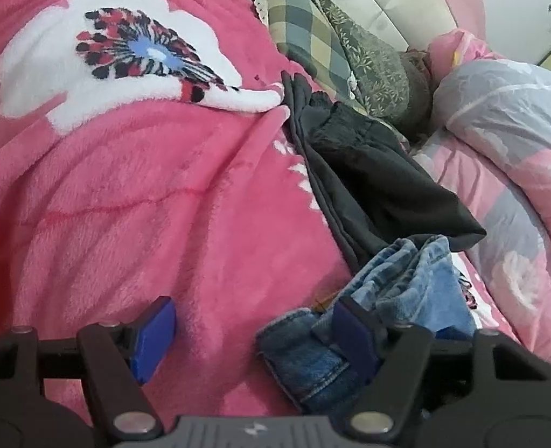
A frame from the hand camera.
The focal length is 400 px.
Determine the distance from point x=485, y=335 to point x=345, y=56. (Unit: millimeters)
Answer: Just about 708 millimeters.
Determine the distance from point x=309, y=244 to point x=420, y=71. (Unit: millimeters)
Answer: Just about 831 millimeters.
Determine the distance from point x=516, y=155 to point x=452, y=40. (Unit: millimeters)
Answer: Just about 318 millimeters.
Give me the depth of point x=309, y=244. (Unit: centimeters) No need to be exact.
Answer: Depth: 25 centimeters.
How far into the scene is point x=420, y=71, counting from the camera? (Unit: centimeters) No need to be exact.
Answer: Looks like 90 centimeters.
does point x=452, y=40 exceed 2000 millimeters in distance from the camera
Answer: No
